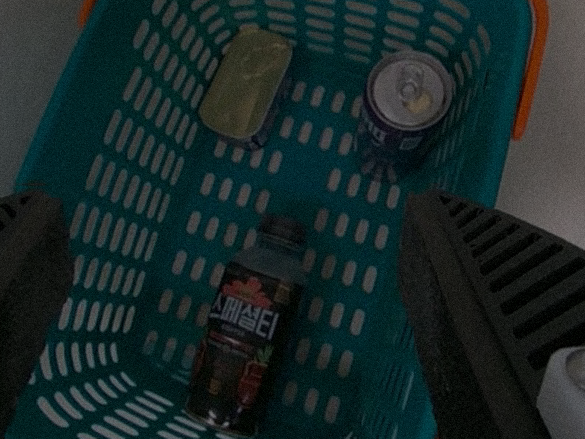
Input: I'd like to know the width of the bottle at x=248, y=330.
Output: 0.063 metres.
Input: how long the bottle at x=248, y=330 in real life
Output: 0.159 metres.
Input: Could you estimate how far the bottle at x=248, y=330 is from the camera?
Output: 0.418 metres.
